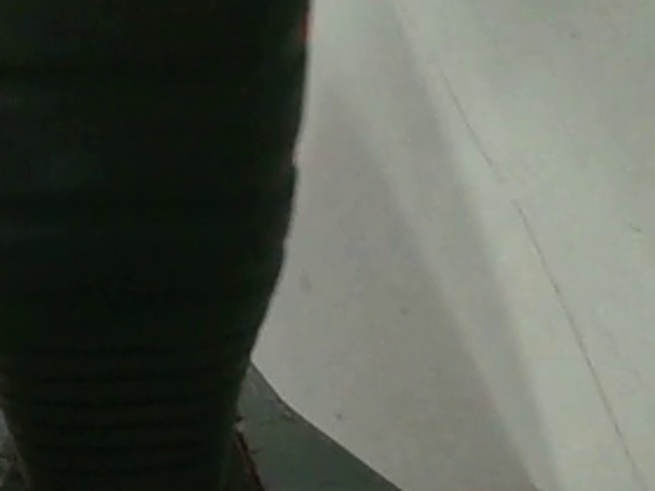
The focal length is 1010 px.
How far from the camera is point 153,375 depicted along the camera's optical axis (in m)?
0.07

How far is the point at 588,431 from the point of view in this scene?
22.7 cm

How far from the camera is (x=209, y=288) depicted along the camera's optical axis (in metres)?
0.07

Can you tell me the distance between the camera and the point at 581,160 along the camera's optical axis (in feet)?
0.74

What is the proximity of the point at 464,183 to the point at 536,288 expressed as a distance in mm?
37

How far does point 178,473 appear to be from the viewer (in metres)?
0.09

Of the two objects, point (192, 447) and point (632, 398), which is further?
point (632, 398)

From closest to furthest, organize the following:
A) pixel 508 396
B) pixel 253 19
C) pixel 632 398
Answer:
pixel 253 19, pixel 632 398, pixel 508 396

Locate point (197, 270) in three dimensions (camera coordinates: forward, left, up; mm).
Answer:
(67, 9, -2)

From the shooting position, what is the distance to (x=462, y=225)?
0.873 ft

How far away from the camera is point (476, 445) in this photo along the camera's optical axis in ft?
0.88

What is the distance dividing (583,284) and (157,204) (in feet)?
0.57

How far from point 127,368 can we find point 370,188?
238mm

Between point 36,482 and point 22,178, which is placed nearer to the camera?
point 22,178

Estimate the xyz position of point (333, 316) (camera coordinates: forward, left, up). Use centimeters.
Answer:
(33.9, 0.0, -2.3)

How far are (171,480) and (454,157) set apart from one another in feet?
0.63

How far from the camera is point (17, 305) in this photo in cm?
6.6

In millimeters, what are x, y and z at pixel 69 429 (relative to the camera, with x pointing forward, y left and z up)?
(78, 21, -15)

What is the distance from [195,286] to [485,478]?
0.21 metres

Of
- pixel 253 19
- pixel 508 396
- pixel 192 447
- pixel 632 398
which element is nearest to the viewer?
pixel 253 19

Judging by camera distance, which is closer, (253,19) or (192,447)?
(253,19)

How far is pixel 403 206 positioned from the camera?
0.29m

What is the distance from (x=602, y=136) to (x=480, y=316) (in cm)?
6.2
